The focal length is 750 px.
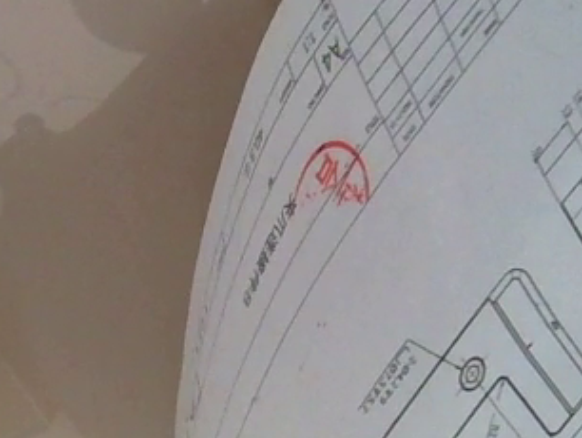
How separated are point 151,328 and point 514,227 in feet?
0.291

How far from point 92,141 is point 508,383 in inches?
4.56

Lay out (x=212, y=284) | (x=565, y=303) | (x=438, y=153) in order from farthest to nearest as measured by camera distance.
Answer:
(x=565, y=303) → (x=438, y=153) → (x=212, y=284)

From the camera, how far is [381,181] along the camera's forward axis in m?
0.161

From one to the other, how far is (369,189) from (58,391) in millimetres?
75

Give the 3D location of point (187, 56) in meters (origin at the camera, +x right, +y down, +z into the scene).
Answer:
(-0.020, -0.031, 0.142)

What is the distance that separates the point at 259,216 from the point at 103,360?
4.1 cm

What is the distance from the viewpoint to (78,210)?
0.135 m

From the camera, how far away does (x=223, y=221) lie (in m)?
0.135

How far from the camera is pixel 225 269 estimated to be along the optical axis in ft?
0.453

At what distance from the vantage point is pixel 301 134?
0.147 metres

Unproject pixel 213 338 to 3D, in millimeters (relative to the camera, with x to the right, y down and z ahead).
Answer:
(-14, 22, 138)

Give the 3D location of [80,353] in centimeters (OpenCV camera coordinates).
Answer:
(-4.0, 2.6, 13.8)

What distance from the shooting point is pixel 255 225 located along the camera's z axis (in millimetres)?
142

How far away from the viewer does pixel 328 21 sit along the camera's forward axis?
0.149 meters

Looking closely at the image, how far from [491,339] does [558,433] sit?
0.121 ft

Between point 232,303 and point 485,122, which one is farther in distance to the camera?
point 485,122

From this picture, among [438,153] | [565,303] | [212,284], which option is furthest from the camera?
[565,303]

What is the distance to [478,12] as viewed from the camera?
170mm

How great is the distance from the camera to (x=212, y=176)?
0.147 m

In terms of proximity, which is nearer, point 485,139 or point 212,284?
point 212,284

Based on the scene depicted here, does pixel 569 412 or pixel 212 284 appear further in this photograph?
pixel 569 412

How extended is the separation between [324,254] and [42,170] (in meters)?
0.059
